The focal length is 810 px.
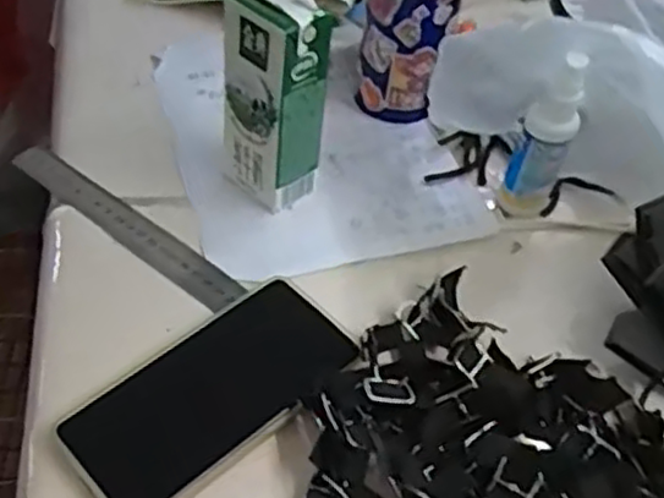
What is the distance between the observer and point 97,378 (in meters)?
0.430

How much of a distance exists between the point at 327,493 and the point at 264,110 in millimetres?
225

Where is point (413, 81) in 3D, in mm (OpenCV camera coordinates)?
(56, -117, 585)

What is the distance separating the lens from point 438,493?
0.373 metres

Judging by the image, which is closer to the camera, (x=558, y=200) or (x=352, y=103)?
(x=558, y=200)

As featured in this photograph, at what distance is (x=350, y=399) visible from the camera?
1.371 feet

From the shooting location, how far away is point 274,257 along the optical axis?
0.504 metres

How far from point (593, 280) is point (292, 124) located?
224mm

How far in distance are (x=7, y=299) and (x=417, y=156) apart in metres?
0.416

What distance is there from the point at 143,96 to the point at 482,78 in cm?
26.3

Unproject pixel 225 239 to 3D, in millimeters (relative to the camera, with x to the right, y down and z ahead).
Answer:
(-68, -6, 513)

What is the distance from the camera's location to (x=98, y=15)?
685 millimetres

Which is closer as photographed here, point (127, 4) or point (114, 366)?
point (114, 366)

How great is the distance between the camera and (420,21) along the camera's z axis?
1.801 ft

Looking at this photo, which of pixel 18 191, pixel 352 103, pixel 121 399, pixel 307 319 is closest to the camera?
pixel 121 399

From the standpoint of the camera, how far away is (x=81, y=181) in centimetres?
53.9

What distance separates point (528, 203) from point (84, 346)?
0.971 ft

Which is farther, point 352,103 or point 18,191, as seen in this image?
point 18,191

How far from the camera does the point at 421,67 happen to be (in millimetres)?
576

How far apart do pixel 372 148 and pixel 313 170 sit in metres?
0.072

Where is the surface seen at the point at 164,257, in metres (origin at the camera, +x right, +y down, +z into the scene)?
(-0.105, 0.005, 0.498)

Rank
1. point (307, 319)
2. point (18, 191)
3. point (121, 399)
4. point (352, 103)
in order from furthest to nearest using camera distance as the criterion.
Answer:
point (18, 191) > point (352, 103) > point (307, 319) > point (121, 399)

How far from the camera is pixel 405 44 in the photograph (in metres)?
0.562
